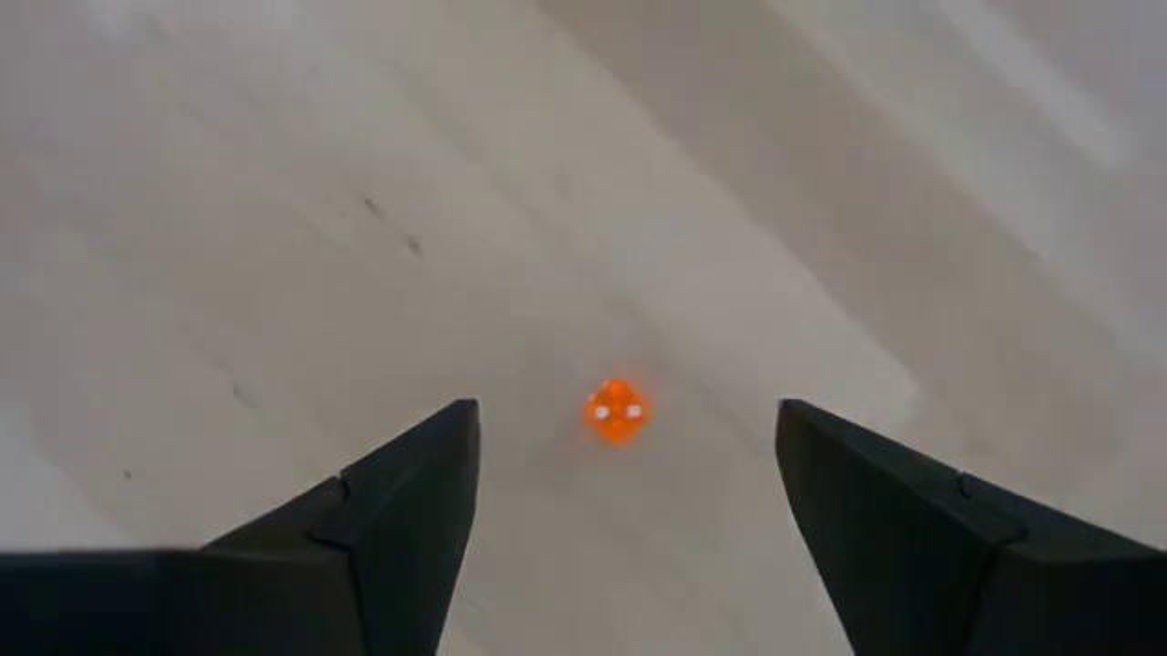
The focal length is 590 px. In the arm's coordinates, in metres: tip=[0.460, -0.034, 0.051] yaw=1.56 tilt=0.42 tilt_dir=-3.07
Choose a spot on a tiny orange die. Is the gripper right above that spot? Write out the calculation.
Tiny orange die: at (619, 410)
Going straight down, the gripper lands at: (626, 403)
Gap right in the image ≈ -0.002 m
Gap up in the image ≈ -0.002 m
Image right, in the arm's axes = (cos(yaw), sin(yaw)) = (cos(1.56), sin(1.56)) = (0.011, 1.000)
Image up, in the arm's axes = (-sin(yaw), cos(yaw)) = (-1.000, 0.011)
Move = gap right * image right + gap up * image up = -0.002 * (0.011, 1.000) + (-0.002) * (-1.000, 0.011) = (0.002, -0.002) m
Target = tip + move = (0.460, -0.034) + (0.002, -0.002) = (0.462, -0.036) m
Length of the move = sqrt(0.002^2 + (-0.002)^2) = 0.003 m
Lined up (within 0.02 m)? 0.003 < 0.02, so yes
